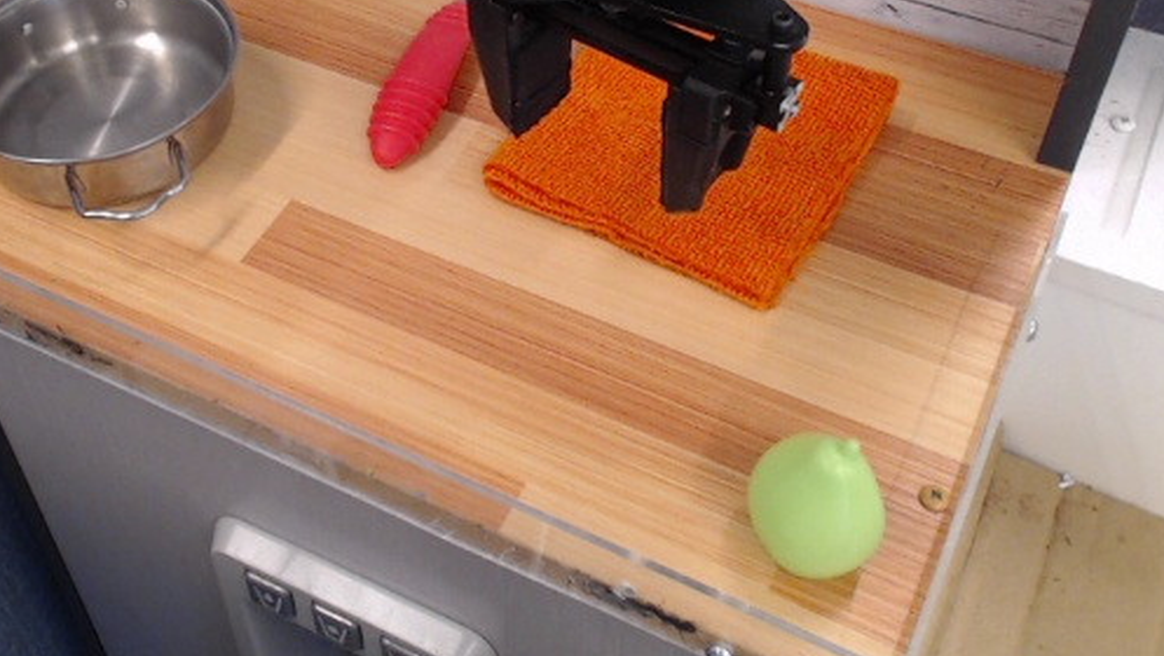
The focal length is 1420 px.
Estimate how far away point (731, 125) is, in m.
0.346
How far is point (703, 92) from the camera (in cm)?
33.7
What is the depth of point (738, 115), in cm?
34.7
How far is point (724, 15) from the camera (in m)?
0.332
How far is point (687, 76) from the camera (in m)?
0.344
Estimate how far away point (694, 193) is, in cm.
36.2
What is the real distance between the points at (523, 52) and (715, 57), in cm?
6.4
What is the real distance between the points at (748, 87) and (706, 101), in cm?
1.1
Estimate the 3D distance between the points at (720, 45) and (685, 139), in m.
0.025
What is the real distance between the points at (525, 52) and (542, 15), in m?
0.016
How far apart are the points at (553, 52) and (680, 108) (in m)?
0.064
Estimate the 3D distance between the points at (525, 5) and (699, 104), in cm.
6.1
